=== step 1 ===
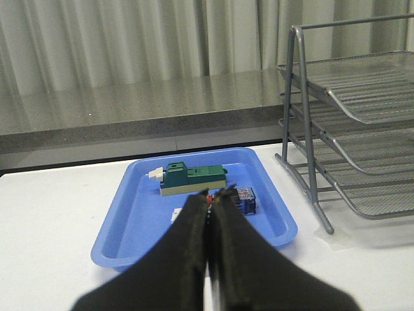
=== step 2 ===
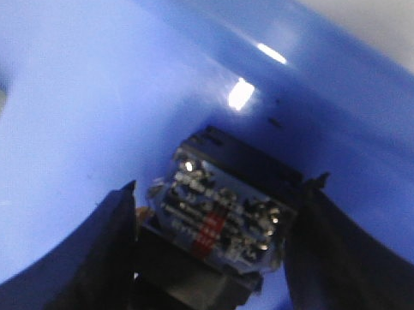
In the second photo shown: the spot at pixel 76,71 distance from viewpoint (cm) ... 14
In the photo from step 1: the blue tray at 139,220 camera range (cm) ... 51
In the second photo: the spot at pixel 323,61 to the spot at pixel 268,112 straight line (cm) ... 3
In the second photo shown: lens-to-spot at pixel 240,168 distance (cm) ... 11
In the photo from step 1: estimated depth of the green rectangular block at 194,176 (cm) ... 57
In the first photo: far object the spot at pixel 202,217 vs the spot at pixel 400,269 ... spot at pixel 400,269
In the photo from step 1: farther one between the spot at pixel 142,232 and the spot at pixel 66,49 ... spot at pixel 66,49
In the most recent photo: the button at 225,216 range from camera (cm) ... 11
